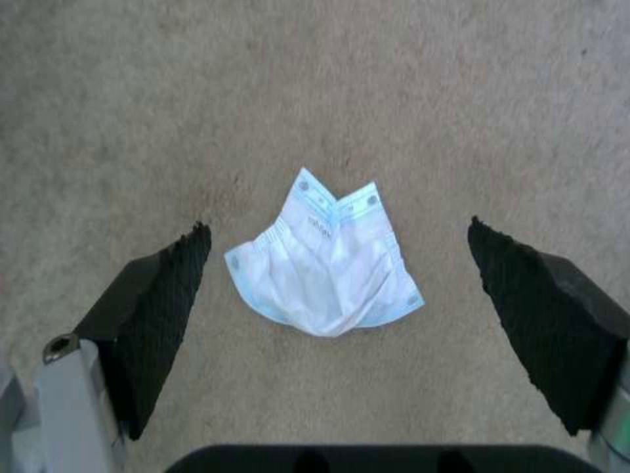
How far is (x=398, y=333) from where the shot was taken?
263mm

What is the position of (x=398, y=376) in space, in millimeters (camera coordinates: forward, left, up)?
(259, -65, -87)

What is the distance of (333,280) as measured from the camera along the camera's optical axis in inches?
10.13

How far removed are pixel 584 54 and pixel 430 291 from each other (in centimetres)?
21.5

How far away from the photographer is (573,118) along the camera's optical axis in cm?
28.2

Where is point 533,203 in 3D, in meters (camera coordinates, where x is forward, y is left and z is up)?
(0.273, -0.185, 0.020)

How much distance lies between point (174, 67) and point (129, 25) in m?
0.06

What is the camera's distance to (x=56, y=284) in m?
0.28

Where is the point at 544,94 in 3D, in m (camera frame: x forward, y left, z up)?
(0.285, -0.202, 0.093)

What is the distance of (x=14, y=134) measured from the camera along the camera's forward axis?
296 mm

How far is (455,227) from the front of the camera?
27.3 cm

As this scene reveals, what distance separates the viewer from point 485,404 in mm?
254

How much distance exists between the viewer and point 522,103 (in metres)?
0.28

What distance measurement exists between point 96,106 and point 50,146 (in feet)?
0.16

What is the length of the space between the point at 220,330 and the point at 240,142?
0.12 meters

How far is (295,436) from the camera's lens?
10.04 inches

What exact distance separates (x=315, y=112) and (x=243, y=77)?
0.07m

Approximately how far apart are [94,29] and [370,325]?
332mm
